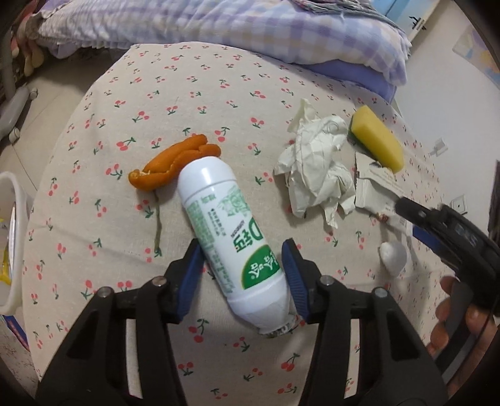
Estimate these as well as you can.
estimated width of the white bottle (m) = 0.037
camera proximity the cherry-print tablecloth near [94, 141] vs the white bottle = white bottle
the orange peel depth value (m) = 0.126
